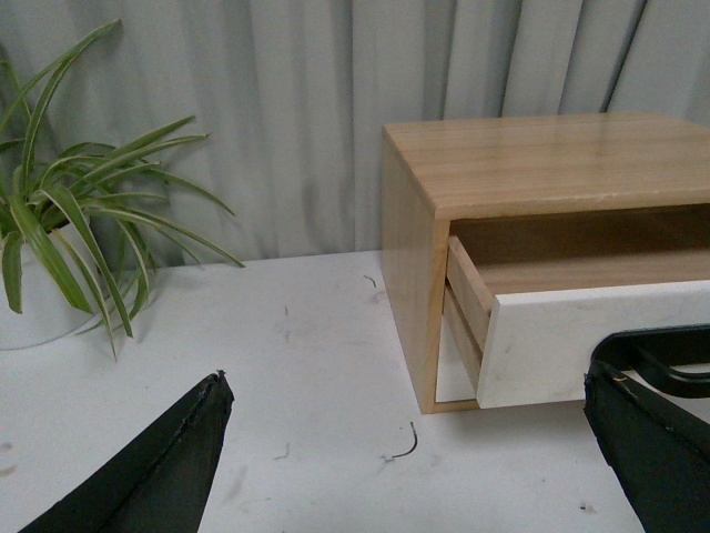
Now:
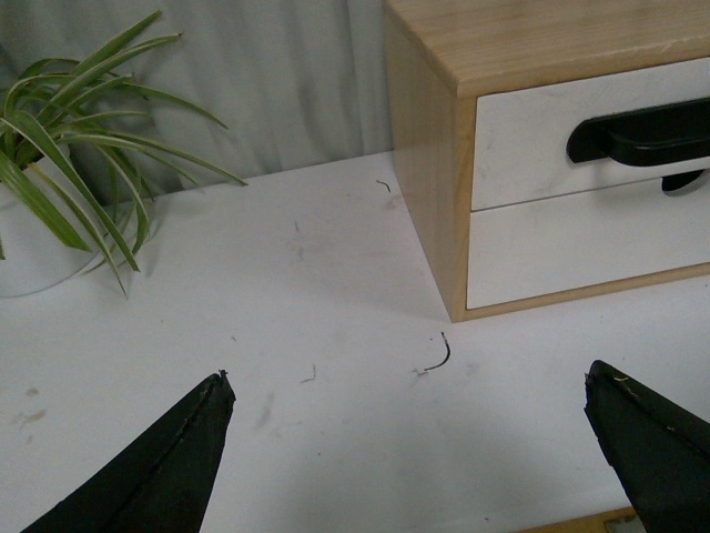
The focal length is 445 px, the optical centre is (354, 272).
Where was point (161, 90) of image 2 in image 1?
[181, 177]
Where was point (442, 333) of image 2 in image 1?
[411, 423]
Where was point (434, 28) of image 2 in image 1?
[422, 159]
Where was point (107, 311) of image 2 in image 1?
[94, 372]
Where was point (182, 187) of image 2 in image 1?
[184, 262]
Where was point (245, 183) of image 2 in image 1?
[243, 265]
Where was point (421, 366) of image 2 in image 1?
[388, 453]
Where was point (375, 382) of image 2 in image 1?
[344, 465]
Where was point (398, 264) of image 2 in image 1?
[377, 355]
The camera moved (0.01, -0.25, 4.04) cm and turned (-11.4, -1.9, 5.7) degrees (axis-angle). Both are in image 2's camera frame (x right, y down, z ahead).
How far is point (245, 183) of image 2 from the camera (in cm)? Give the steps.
Match in image 1: (243, 265)
Lens distortion: small
With the camera's turn undone = (243, 265) rotated by (11.4, 1.9, -5.7) degrees = (252, 186)
Shift in x = 252 - 245 = 7 px, too small to triangulate
Depth by eye ~ 60.3 cm
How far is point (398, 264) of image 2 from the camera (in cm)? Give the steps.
Match in image 1: (377, 355)
Lens distortion: small
With the camera's turn undone = (377, 355) rotated by (11.4, 1.9, -5.7) degrees = (395, 262)
Shift in x = 395 - 398 = -3 px, too small to triangulate
Depth by eye ~ 44.9 cm
